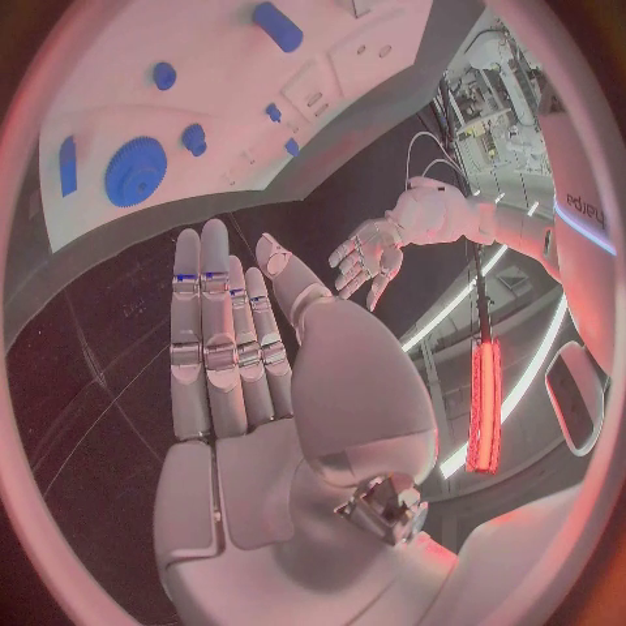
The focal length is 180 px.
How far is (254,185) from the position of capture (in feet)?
1.10

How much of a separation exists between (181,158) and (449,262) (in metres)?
1.57

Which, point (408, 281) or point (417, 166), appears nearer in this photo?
point (417, 166)

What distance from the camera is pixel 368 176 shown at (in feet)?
2.07

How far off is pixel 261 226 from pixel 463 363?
10.807ft

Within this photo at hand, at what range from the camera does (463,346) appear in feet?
7.66

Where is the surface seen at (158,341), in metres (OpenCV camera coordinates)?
(-0.568, 0.088, 0.525)

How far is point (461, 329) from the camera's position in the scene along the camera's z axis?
8.643ft

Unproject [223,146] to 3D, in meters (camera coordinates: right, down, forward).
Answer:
(-0.105, -0.165, 0.168)

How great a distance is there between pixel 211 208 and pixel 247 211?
0.57 meters

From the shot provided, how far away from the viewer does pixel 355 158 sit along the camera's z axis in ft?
1.99

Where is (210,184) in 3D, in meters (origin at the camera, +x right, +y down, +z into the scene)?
(-0.146, -0.154, 0.215)

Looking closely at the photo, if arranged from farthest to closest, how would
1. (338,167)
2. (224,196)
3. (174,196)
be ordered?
(338,167), (224,196), (174,196)

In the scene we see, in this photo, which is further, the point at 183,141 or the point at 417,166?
the point at 417,166

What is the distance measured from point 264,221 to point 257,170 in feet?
1.85

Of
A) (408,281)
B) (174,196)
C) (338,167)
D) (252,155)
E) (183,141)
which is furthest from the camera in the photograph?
(408,281)

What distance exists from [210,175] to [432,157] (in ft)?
2.69

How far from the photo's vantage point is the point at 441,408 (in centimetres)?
180.7

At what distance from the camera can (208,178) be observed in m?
0.20

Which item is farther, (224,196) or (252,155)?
(224,196)

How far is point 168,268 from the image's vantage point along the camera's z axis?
0.57m

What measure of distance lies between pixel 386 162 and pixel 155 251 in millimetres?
970

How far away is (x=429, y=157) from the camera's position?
1.711 feet
